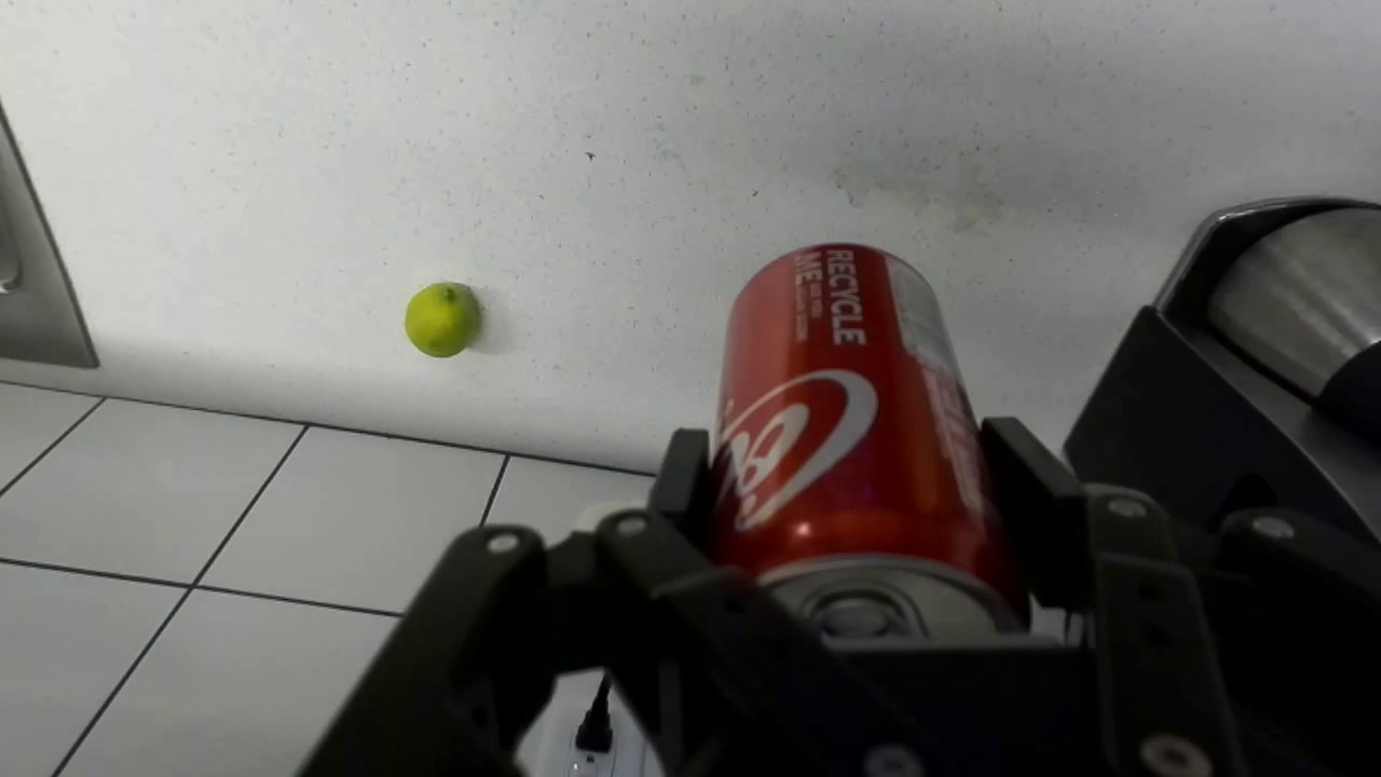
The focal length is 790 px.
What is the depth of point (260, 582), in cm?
64.3
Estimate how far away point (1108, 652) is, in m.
0.08
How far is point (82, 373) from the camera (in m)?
0.77
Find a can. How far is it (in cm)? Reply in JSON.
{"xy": [856, 516], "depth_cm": 12.5}
